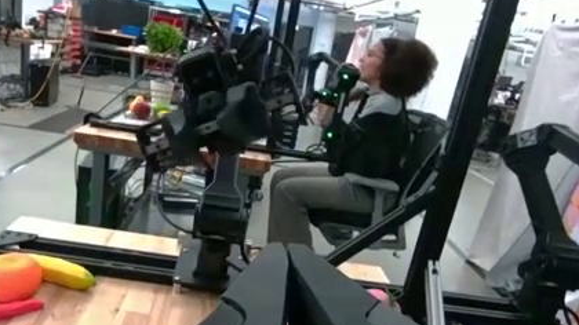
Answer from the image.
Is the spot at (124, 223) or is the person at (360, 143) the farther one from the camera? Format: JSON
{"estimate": "spot at (124, 223)"}
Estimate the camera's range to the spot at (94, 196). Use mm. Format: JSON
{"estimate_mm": 1884}
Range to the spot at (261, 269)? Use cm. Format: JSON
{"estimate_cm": 8.7}
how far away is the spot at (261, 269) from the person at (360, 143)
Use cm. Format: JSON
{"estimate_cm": 186.6}
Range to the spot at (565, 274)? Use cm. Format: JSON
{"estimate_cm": 79.5}
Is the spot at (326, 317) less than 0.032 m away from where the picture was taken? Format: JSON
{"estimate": false}
